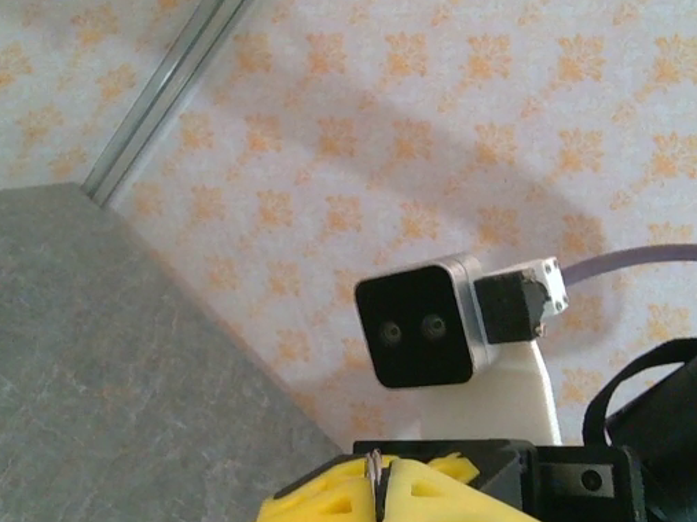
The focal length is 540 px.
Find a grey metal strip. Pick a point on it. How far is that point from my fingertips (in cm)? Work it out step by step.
Where the fingertips would meet: at (380, 493), depth: about 9.4 cm
Grey metal strip: at (180, 58), depth: about 64.8 cm
Forward = object depth - fingertip depth = 64.8 - 9.4 = 55.4 cm
Right of the fingertips: about -23.4 cm
Down from the fingertips: about -31.9 cm
Total distance = sqrt(forward^2 + right^2 + down^2) = sqrt(55.4^2 + (-23.4)^2 + (-31.9)^2) = 68.1 cm
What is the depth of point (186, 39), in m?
0.637
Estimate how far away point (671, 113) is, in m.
0.556
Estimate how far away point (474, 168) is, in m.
0.622
